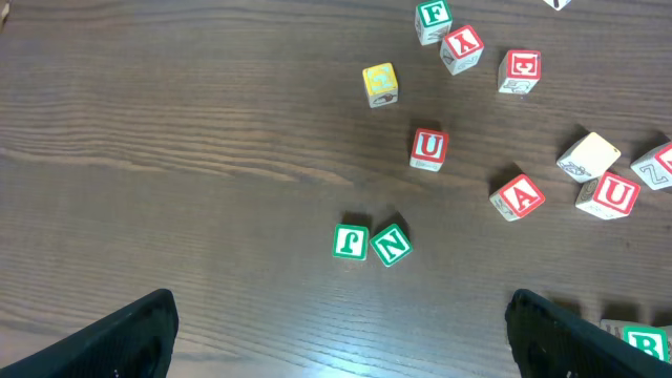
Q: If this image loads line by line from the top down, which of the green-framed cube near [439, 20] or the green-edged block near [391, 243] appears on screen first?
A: the green-framed cube
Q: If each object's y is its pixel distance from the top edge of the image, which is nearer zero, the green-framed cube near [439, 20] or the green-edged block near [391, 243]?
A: the green-framed cube
